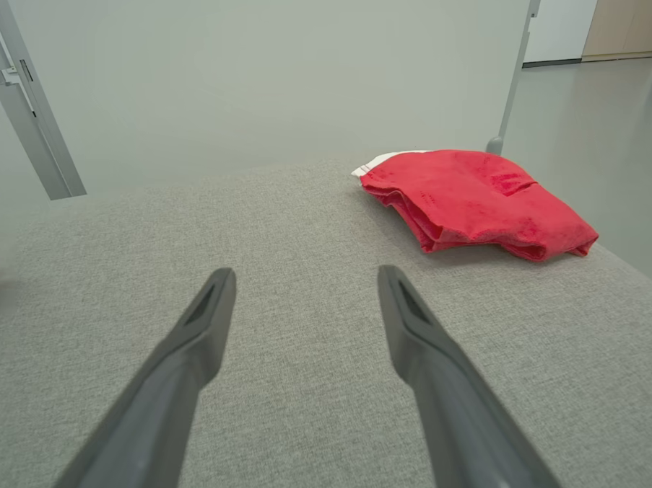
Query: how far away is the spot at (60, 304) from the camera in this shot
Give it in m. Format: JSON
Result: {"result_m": 0.239}
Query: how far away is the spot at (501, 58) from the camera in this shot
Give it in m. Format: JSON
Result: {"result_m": 0.828}
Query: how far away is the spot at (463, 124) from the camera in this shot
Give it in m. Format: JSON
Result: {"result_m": 0.895}
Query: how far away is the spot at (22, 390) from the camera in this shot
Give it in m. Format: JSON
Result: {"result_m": 0.185}
